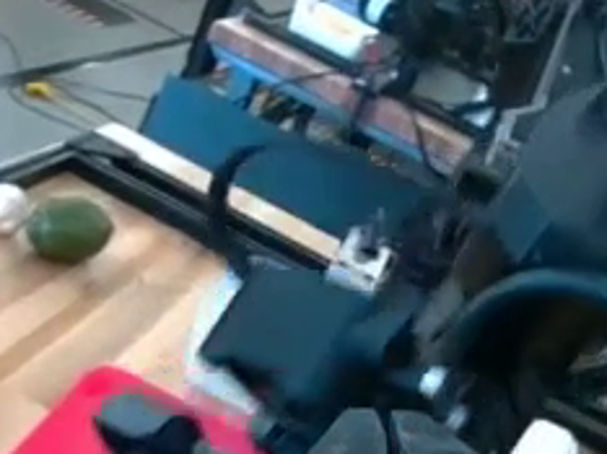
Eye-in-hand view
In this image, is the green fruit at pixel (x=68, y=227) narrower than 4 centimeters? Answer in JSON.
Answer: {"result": false}
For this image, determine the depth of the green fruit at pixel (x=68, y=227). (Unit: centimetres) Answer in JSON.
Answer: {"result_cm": 68.5}
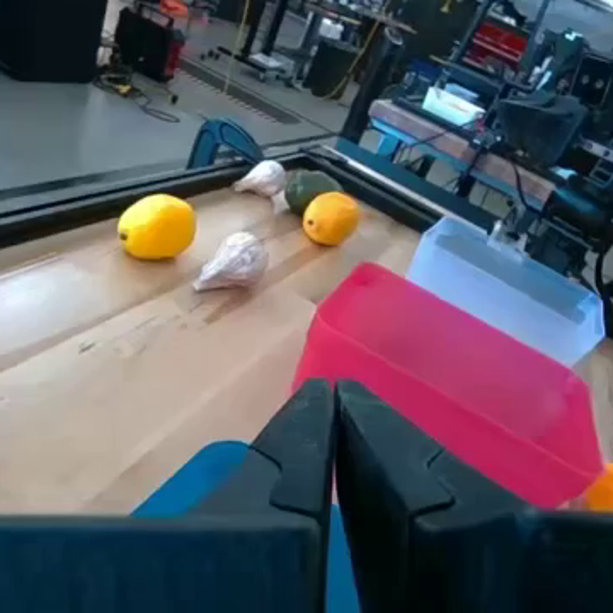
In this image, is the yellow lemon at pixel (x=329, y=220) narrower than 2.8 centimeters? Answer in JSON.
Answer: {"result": false}
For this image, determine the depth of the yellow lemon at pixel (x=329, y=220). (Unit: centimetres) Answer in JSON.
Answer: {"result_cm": 57.2}
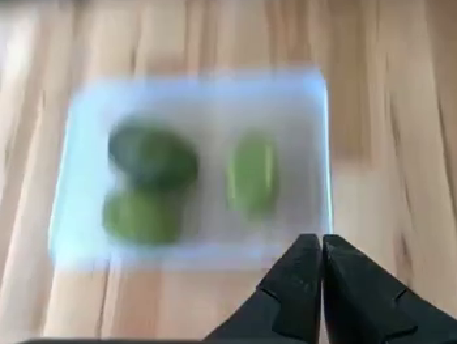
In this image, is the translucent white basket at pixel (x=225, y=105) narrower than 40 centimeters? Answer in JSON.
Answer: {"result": true}
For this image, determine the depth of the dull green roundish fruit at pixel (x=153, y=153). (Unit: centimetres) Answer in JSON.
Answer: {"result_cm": 31.5}
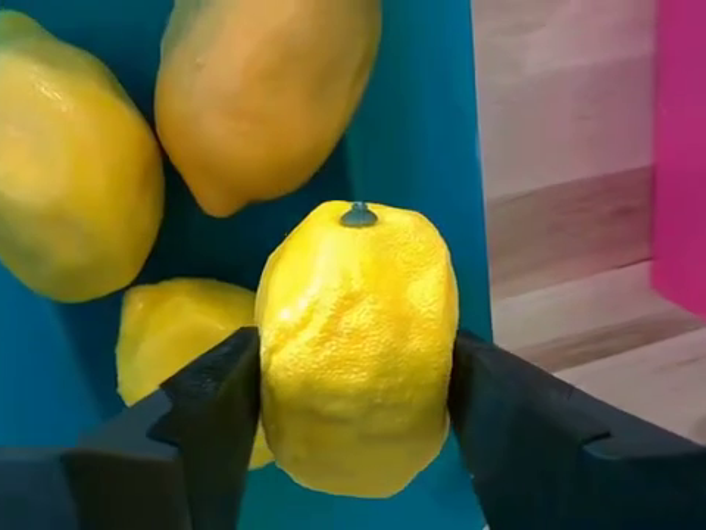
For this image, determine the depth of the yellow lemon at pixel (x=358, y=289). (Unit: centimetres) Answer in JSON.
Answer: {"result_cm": 8.9}
